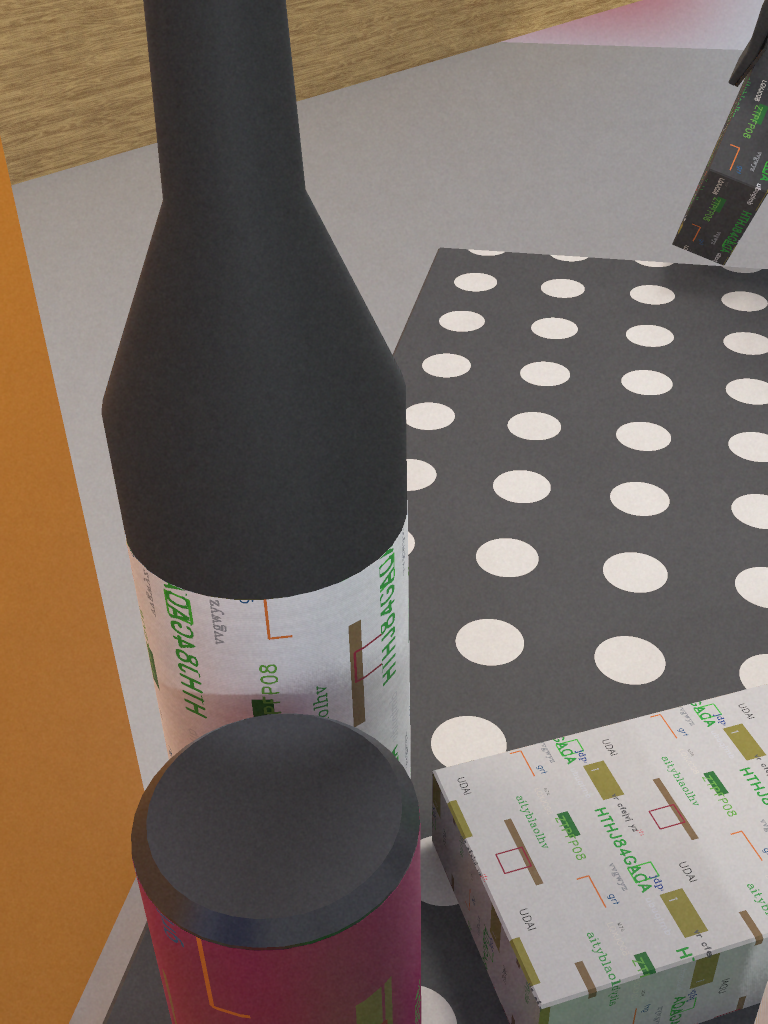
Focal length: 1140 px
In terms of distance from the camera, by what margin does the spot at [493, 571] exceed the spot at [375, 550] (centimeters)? 23.4 centimeters.
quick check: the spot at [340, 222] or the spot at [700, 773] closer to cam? The spot at [700, 773].
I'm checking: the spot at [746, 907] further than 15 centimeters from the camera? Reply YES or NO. YES.
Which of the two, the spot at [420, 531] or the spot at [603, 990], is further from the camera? The spot at [420, 531].
